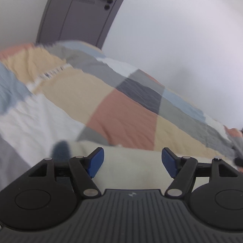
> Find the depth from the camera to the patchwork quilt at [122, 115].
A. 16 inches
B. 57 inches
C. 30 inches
A
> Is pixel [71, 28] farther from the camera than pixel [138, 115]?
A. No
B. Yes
B
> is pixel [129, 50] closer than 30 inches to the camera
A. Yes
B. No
B
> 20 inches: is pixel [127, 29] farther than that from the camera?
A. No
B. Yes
B
